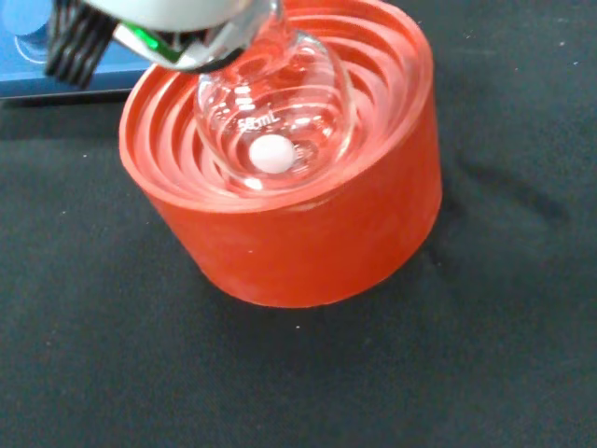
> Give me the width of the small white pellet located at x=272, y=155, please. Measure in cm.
1.3 cm.
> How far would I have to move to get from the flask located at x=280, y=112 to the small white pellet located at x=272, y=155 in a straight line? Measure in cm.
1.2 cm.
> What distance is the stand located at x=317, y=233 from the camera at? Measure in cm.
15.1 cm.
